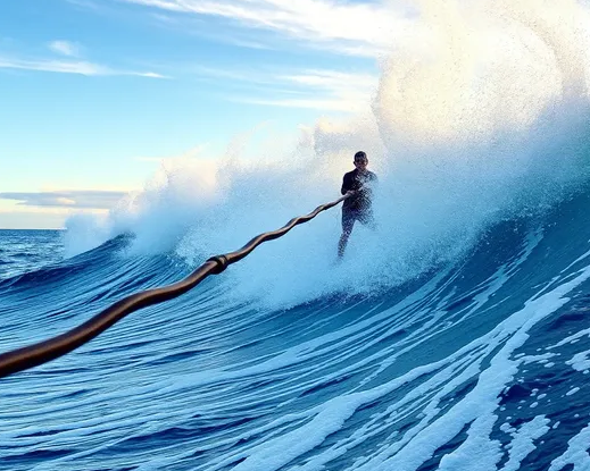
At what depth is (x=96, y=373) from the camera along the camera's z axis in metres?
6.48

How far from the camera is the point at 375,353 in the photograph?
17.8 feet

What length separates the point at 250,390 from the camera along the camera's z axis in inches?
203

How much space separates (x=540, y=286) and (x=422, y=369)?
4.59 feet

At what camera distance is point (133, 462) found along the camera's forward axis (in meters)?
3.88

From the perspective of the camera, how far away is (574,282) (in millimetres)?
4765

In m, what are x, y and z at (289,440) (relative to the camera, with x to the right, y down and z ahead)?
(-0.03, 1.02, 3.63)

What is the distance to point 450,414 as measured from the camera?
318 centimetres

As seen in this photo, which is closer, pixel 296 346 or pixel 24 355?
pixel 24 355

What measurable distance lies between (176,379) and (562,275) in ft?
10.1

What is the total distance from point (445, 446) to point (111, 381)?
3.89 metres

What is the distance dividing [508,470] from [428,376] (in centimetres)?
165

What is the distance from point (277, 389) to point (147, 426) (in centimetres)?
94

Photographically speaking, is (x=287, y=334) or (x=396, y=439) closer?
(x=396, y=439)

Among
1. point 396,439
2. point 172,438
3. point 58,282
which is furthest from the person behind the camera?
point 58,282

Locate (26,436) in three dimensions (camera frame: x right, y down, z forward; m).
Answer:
(-1.70, 1.28, 4.64)

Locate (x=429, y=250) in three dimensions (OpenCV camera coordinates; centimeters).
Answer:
(151, 17, 820)

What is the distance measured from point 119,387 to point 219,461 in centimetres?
244

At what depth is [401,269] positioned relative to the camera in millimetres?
7971

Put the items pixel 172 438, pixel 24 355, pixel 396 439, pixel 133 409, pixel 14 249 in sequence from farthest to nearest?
pixel 14 249 → pixel 133 409 → pixel 172 438 → pixel 396 439 → pixel 24 355

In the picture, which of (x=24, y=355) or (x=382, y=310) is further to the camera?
(x=382, y=310)

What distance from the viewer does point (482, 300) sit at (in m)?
5.93

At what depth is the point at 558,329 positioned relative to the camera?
151 inches
